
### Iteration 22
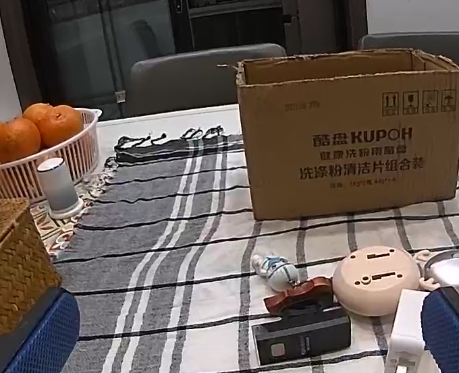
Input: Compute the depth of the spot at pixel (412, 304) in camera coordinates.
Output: 0.25 m
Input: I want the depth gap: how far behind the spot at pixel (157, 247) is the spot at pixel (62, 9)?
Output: 1.21 m
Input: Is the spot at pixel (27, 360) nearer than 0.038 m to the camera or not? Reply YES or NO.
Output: NO

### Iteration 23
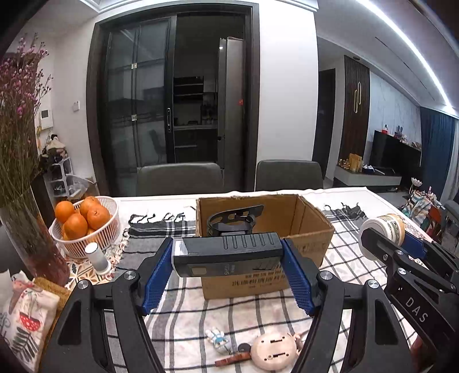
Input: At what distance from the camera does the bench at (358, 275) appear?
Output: 0.32 m
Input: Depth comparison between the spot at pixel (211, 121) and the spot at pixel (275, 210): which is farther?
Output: the spot at pixel (211, 121)
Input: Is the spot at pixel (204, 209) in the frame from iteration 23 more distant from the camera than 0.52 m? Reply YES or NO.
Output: NO
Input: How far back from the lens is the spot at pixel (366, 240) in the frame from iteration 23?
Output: 0.12 m

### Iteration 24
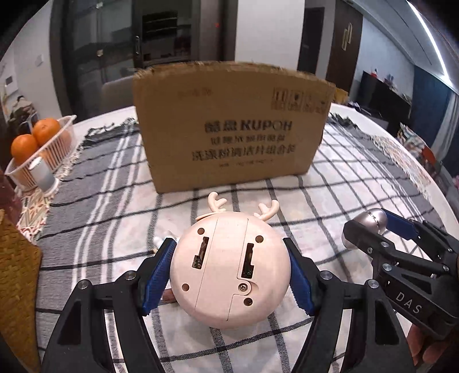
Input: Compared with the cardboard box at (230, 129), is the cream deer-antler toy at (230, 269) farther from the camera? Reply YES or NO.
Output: NO
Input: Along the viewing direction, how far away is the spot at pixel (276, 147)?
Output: 0.21 m
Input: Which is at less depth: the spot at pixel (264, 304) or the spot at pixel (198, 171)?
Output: the spot at pixel (264, 304)
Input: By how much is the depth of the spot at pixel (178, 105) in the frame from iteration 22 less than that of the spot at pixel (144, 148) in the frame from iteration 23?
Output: 0.57 m
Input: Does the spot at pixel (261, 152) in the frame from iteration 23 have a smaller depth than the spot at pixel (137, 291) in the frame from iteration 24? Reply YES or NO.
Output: NO
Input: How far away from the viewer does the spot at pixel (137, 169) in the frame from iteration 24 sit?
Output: 0.26 m
